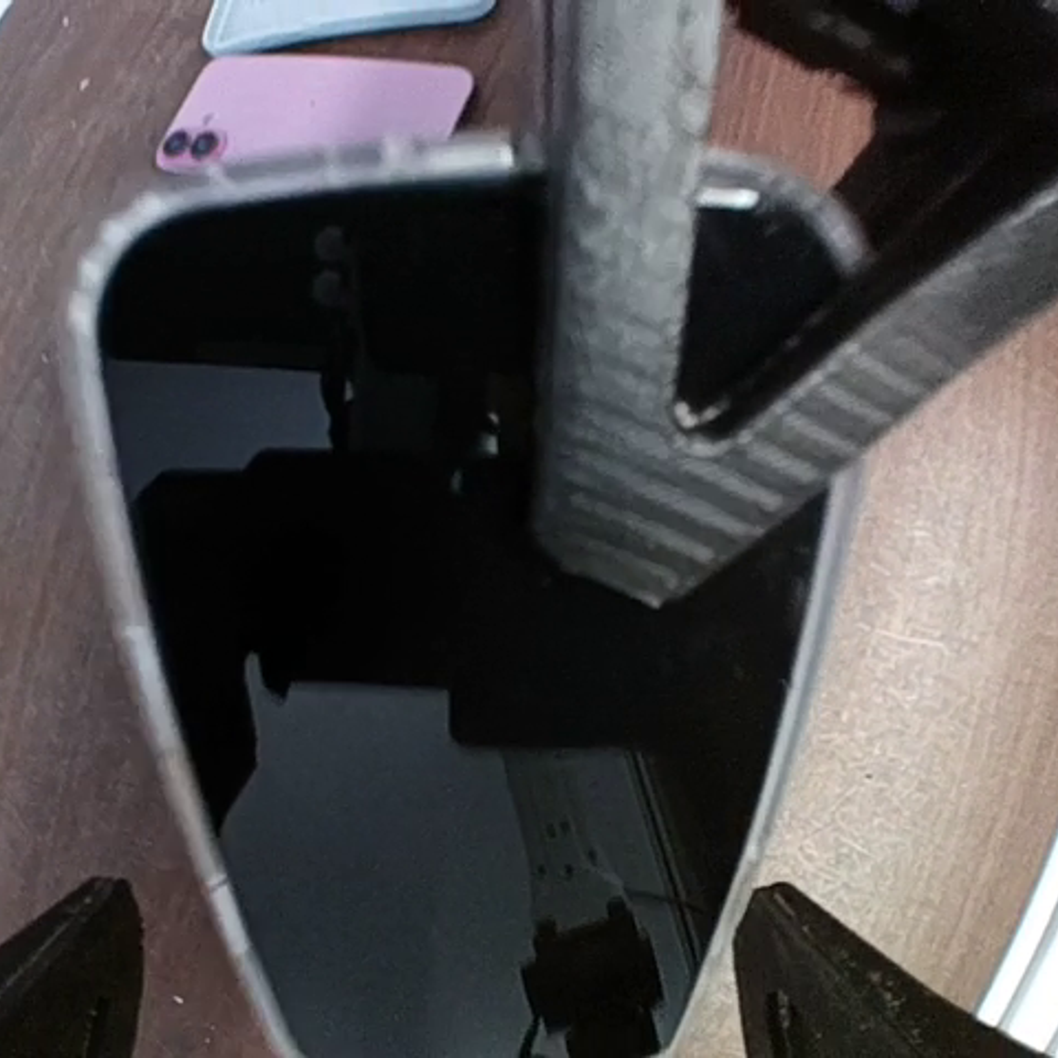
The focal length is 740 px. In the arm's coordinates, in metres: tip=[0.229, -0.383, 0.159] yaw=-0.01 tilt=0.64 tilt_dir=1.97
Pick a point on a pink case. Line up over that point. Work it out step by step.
Pink case: at (252, 104)
Spot straight below the gripper: (566, 783)
Gap right in the picture: about -0.127 m
Gap up in the picture: about 0.286 m
Picture right, in the arm's axes = (cos(yaw), sin(yaw)) = (cos(-0.01), sin(-0.01)) = (1.000, -0.010)
Picture up, in the arm's axes = (-sin(yaw), cos(yaw)) = (0.010, 1.000)
Move = gap right * picture right + gap up * picture up = -0.127 * (1.000, -0.010) + 0.286 * (0.010, 1.000) = (-0.124, 0.287) m
Target = tip + move = (0.229, -0.383) + (-0.124, 0.287) = (0.105, -0.096) m
Length of the move = sqrt((-0.124)^2 + 0.287^2) = 0.313 m
Lined up to begin with (within 0.02 m)? 0.313 >= 0.02, so no
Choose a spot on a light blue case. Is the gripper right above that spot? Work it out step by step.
Light blue case: at (228, 31)
Spot straight below the gripper: (566, 783)
Gap right in the picture: about -0.149 m
Gap up in the picture: about 0.349 m
Picture right, in the arm's axes = (cos(yaw), sin(yaw)) = (cos(-0.01), sin(-0.01)) = (1.000, -0.010)
Picture up, in the arm's axes = (-sin(yaw), cos(yaw)) = (0.010, 1.000)
Move = gap right * picture right + gap up * picture up = -0.149 * (1.000, -0.010) + 0.349 * (0.010, 1.000) = (-0.146, 0.350) m
Target = tip + move = (0.229, -0.383) + (-0.146, 0.350) = (0.083, -0.033) m
Length of the move = sqrt((-0.146)^2 + 0.350^2) = 0.379 m
Lined up (within 0.02 m)? 0.379 >= 0.02, so no
